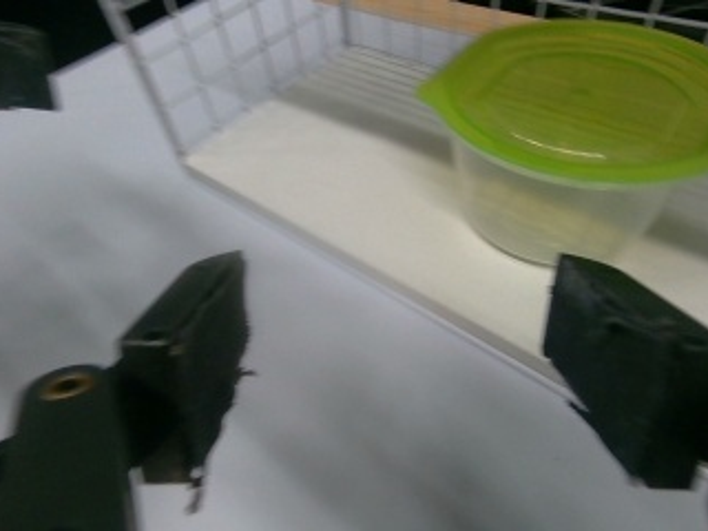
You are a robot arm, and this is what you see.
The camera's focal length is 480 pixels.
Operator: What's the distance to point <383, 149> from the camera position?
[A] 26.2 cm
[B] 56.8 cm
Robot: A
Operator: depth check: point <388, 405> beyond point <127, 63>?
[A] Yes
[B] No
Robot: B
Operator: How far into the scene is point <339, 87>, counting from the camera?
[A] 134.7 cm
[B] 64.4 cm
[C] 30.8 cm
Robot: C
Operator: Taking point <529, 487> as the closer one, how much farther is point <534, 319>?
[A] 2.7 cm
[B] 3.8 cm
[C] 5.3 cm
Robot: A
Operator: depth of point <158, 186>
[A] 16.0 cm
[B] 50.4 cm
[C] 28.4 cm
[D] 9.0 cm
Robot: C
